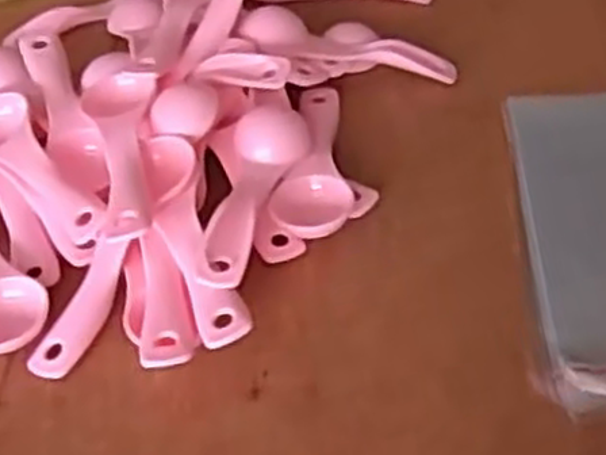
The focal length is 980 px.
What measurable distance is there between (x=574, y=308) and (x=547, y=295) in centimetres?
1.3

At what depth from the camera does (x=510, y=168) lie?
46.0 cm

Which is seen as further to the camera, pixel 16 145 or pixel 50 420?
pixel 16 145

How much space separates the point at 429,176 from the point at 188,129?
0.114 m

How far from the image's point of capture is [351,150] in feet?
1.582

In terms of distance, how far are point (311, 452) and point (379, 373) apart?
4.3 cm

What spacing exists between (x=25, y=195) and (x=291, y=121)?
0.127m

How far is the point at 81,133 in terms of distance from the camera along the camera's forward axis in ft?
1.585

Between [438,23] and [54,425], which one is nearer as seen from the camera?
[54,425]

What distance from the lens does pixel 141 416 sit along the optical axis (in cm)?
39.1

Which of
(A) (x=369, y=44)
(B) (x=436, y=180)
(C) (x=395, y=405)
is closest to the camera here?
(C) (x=395, y=405)

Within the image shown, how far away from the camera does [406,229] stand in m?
0.441

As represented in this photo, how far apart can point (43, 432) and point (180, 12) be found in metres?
0.232

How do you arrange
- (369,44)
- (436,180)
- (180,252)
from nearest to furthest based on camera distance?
(180,252) → (436,180) → (369,44)

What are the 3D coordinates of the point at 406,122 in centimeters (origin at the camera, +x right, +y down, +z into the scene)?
(5.3, -5.3, 49.5)

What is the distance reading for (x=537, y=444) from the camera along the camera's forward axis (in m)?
0.352

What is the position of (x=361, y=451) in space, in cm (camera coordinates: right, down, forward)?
(2.2, 8.2, 36.3)

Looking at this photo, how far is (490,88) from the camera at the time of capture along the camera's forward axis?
0.506 m

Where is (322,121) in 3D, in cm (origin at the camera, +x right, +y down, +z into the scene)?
(1.0, -5.4, 49.5)

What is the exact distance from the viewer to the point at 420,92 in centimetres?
51.1

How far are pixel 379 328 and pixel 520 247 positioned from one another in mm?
75

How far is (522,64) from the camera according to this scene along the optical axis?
20.38 inches

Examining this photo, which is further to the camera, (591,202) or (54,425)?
(591,202)
